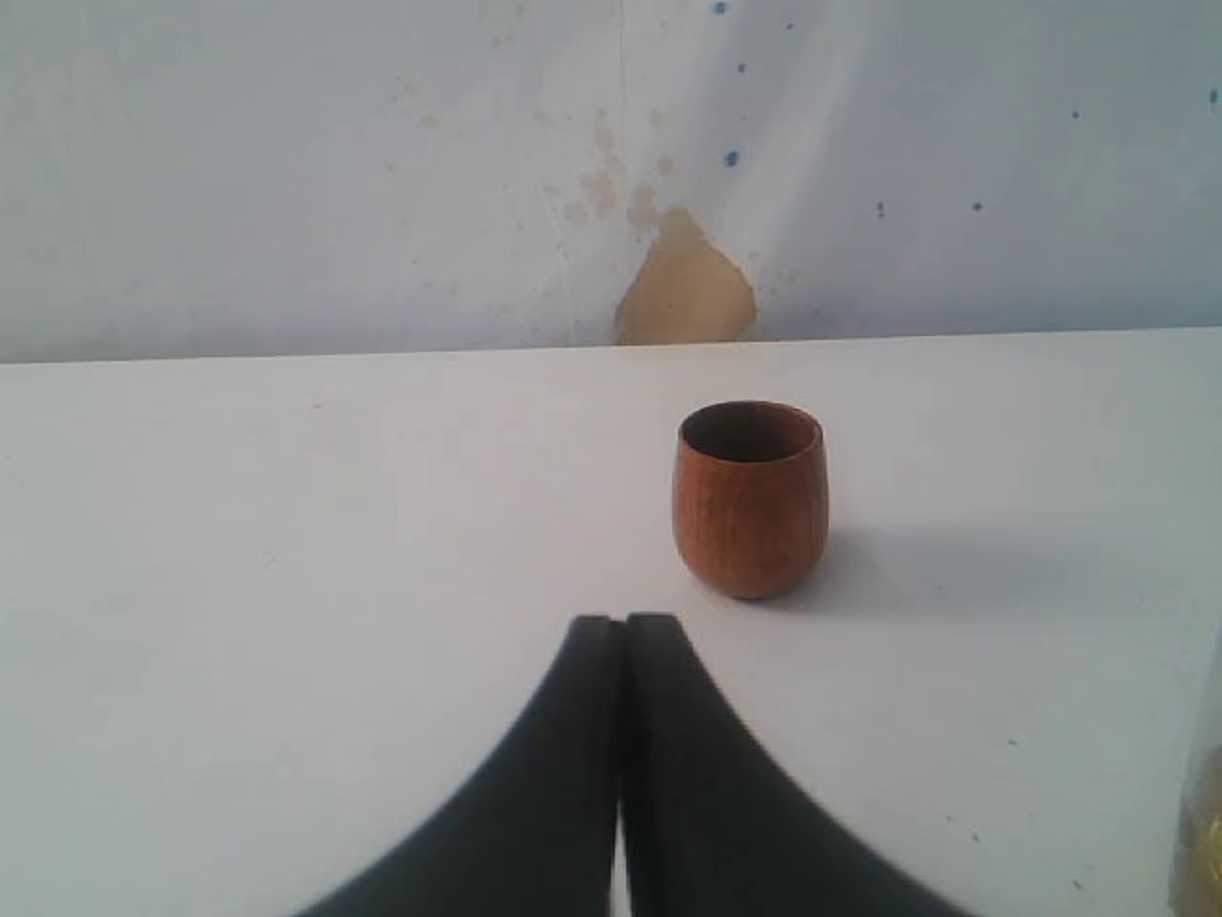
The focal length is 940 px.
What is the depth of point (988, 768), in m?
0.345
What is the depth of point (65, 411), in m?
0.701
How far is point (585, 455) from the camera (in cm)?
58.9
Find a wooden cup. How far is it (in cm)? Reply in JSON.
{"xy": [749, 507], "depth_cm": 40.8}
